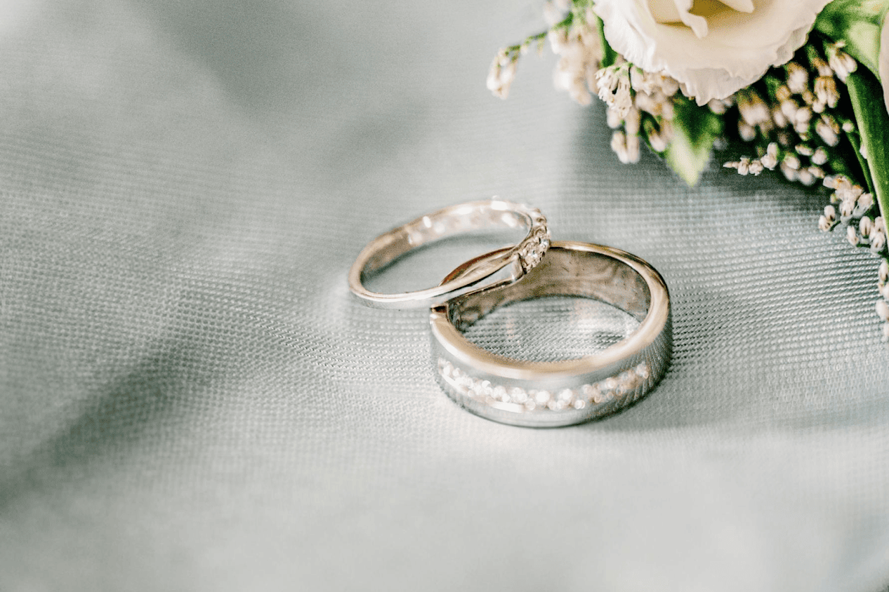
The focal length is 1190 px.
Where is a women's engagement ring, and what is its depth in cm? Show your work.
Pixel: (449, 229)
Endpoints: (347, 278), (545, 224)
Apparent span = sqrt((545 - 347)**2 + (278 - 224)**2) = 205 px
Real span ~ 2.2 cm
Depth = focal length * real span / apparent span = 1190 * 2.2 / 205 = 12.8 cm
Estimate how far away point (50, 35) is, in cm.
12.0
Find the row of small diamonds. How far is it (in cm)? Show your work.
Pixel: (548, 396)
Endpoints: (442, 376), (644, 385)
Apparent span = sqrt((644 - 442)**2 + (385 - 376)**2) = 202 px
Real span ~ 1.8 cm
Depth = focal length * real span / apparent span = 1190 * 1.8 / 202 = 10.6 cm
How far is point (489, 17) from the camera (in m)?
0.14
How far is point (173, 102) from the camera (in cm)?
12.4
